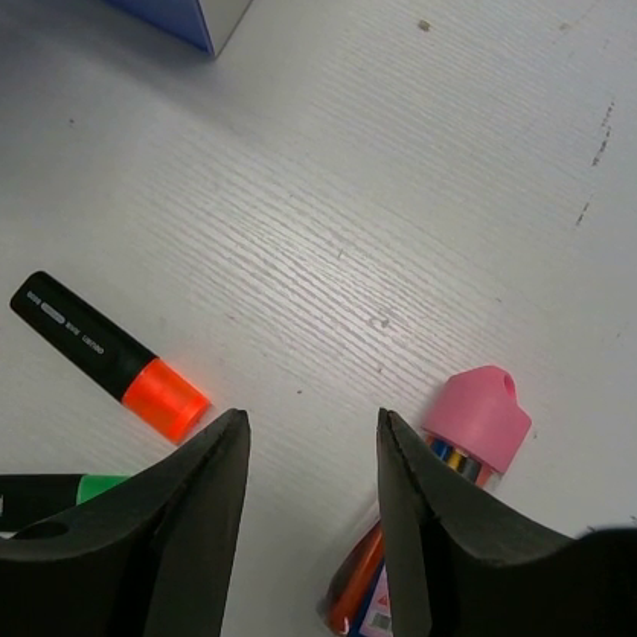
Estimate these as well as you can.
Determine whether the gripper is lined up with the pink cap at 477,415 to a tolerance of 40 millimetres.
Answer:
no
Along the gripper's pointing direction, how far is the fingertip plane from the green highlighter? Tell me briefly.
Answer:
It's 37 millimetres.
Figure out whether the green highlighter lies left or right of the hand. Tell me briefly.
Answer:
Left, judging by the image.
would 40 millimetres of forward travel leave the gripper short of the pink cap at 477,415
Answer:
yes
